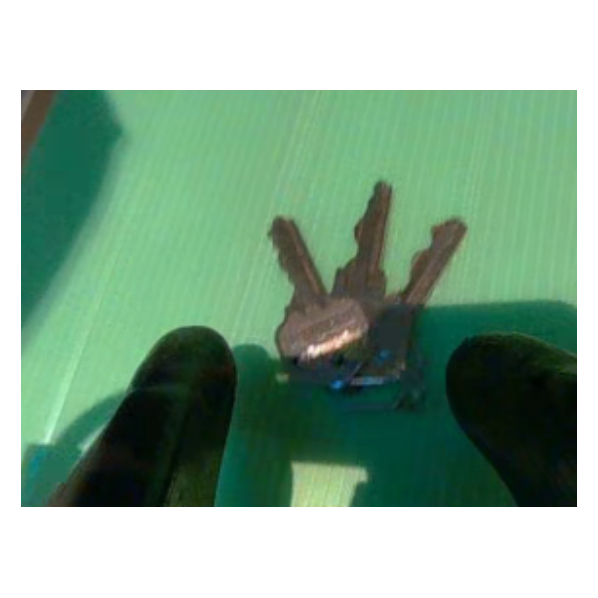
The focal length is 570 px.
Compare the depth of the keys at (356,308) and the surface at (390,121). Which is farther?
surface at (390,121)
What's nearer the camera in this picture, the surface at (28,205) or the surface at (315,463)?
surface at (315,463)
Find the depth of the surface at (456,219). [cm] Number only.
12
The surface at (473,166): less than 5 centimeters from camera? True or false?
False
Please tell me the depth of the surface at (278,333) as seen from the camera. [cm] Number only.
12
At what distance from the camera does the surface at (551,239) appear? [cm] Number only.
12
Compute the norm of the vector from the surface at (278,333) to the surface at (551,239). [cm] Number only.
6
